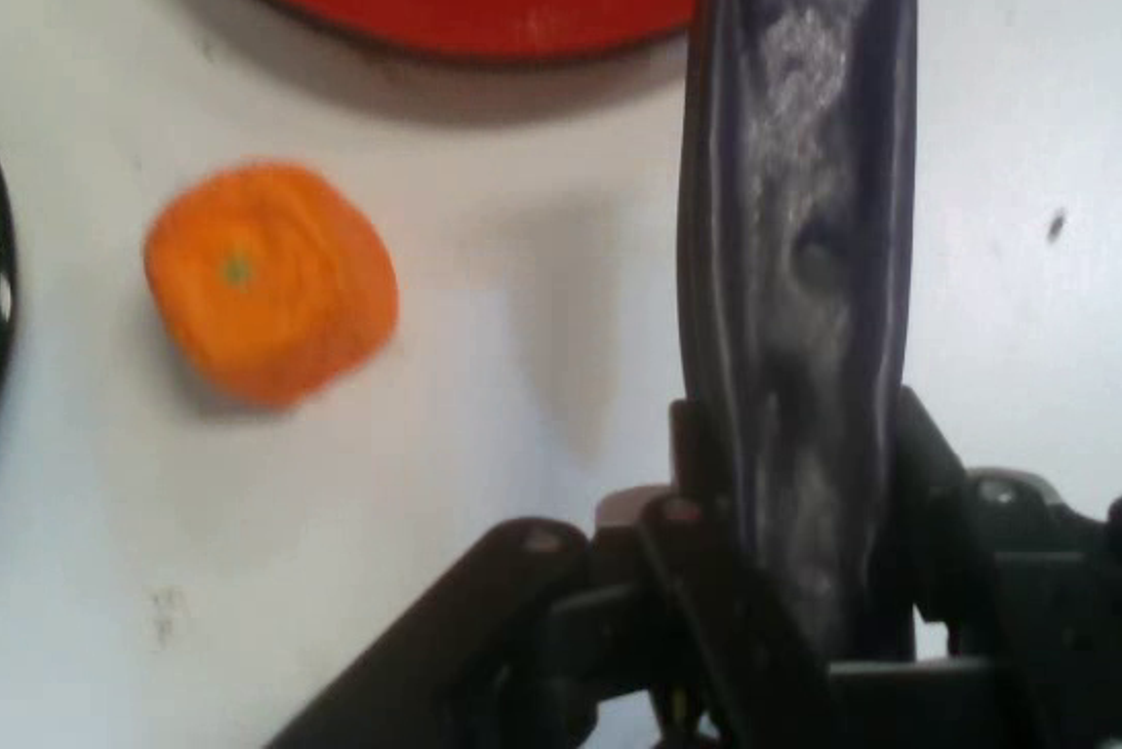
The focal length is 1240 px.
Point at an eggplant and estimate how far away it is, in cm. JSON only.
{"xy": [798, 134], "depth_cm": 17.4}
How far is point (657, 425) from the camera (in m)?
0.335
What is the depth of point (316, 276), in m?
0.299
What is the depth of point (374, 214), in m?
0.351
